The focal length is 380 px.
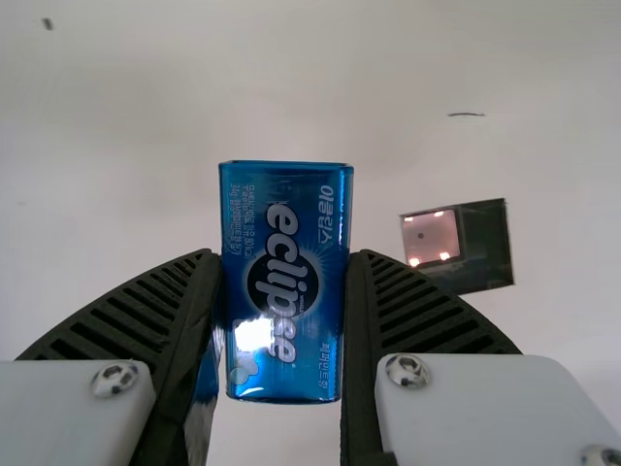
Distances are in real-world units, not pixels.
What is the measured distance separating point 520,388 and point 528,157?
21.7cm

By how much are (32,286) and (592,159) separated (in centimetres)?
36.4

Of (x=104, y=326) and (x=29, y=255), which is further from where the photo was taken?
(x=29, y=255)

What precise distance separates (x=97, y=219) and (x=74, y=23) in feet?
0.38

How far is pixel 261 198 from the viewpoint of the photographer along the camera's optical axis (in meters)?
0.11

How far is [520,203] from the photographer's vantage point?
0.24 m

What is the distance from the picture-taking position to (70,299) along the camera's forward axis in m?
0.23

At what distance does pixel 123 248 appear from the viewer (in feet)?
0.76

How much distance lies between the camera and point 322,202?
0.354ft

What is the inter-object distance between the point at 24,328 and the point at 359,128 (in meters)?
0.24

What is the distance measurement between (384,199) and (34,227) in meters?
0.22

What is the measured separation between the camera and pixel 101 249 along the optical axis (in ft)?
0.76

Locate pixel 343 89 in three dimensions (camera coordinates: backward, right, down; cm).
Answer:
(-23.0, 2.0, -8.3)

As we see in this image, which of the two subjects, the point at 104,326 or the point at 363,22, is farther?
the point at 363,22

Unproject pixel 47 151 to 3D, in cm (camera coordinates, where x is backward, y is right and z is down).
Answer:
(-22.5, -15.9, -4.5)

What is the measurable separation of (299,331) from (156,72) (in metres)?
0.19

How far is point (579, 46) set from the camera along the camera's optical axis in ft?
0.77

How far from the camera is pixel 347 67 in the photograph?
229 mm

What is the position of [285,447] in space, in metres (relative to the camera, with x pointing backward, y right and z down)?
(-0.249, -0.017, 0.146)

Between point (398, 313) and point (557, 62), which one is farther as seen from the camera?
point (557, 62)

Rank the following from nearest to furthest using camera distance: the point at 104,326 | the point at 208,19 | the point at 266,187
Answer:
1. the point at 104,326
2. the point at 266,187
3. the point at 208,19

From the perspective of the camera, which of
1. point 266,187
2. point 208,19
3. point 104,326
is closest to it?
point 104,326

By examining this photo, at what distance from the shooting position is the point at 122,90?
22.4cm
